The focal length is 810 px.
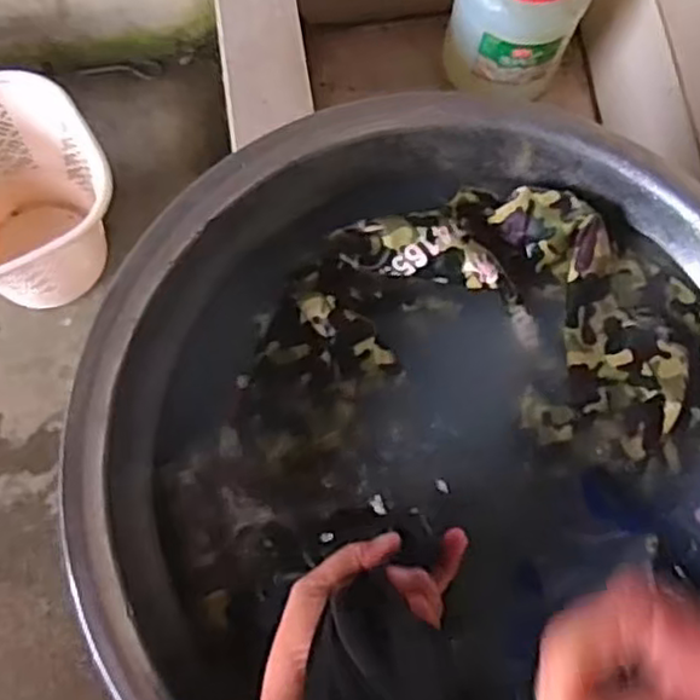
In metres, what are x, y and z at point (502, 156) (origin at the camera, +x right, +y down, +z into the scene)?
(0.158, -0.201, 0.832)

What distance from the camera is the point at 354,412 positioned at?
2.537 ft

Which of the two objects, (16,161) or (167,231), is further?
(16,161)

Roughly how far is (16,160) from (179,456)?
27.02 inches

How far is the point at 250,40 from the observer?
39.70 inches

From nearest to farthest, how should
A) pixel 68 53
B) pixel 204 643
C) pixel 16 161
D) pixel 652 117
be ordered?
pixel 204 643
pixel 652 117
pixel 16 161
pixel 68 53

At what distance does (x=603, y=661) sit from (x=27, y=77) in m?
1.115

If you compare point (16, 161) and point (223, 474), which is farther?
point (16, 161)

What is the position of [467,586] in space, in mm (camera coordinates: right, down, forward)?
(105, 210, 733)

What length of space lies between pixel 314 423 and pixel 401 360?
0.339ft

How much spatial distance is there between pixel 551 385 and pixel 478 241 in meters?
0.158

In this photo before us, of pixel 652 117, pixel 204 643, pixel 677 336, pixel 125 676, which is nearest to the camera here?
pixel 125 676

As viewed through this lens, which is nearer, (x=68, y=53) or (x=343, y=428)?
(x=343, y=428)

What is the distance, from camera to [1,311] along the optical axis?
1.299 meters

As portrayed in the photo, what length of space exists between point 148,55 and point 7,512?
798 mm

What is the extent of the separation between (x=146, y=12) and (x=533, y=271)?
86.9cm

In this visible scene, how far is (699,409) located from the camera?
0.772 m

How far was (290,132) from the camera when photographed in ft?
2.464

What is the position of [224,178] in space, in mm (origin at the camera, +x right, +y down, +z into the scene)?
(-114, -157, 734)

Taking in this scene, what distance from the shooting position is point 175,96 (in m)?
1.390

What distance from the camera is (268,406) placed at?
2.535 feet

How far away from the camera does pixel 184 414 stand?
2.488 ft

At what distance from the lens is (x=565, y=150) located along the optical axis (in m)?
0.780
